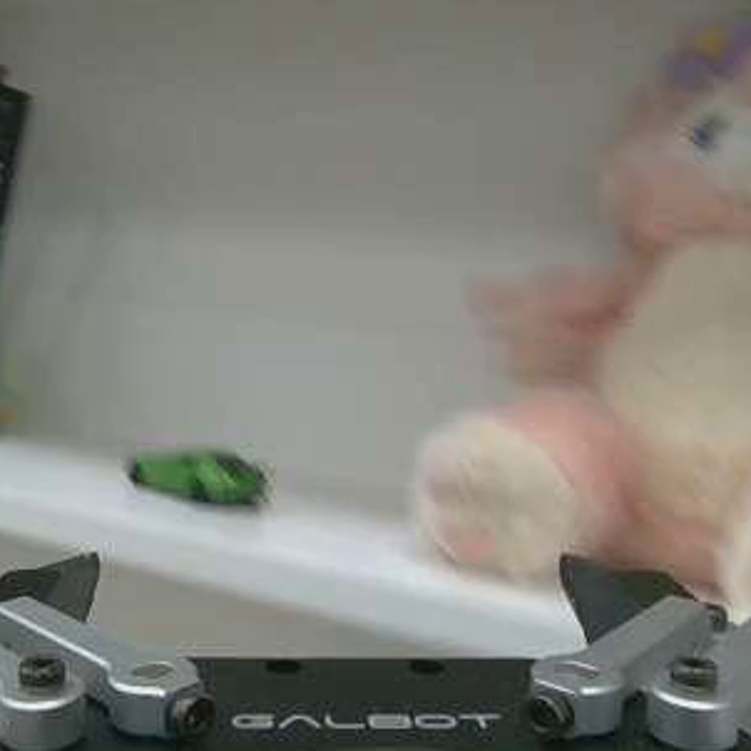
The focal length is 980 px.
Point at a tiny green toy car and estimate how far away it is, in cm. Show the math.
Position in the image: (210, 478)
Opposite edges: (130, 478), (267, 478)
Apparent size = 267 - 130 = 137 px
Physical size ≈ 7.1 cm
Depth = focal length × physical size / apparent size = 980 × 7.1 / 137 = 50.8 cm
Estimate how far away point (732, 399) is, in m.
0.388
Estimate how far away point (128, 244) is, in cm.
71.9
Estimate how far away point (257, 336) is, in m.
0.662
